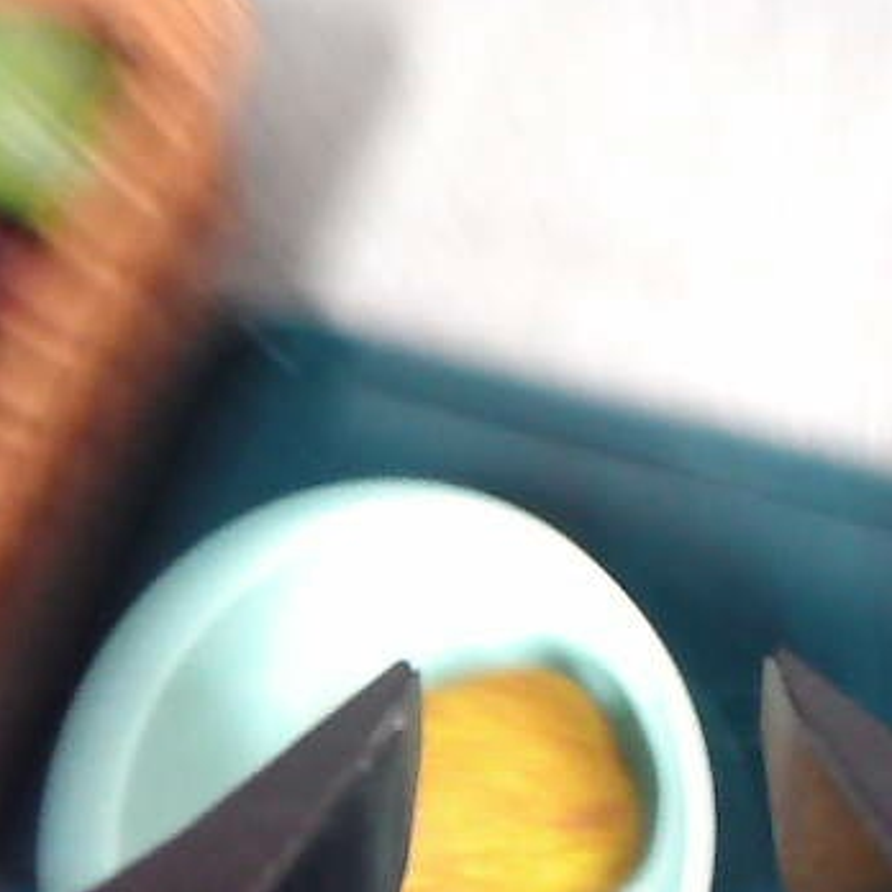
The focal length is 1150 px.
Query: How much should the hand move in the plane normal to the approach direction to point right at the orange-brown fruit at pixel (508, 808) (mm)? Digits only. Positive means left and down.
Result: [15, 74]
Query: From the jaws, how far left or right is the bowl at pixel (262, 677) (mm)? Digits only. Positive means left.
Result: 71
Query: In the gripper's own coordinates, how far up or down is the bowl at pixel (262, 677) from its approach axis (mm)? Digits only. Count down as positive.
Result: 70
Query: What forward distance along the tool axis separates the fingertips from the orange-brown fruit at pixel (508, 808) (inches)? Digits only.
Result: 2.8
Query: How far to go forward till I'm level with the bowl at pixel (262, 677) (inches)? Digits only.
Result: 4.3
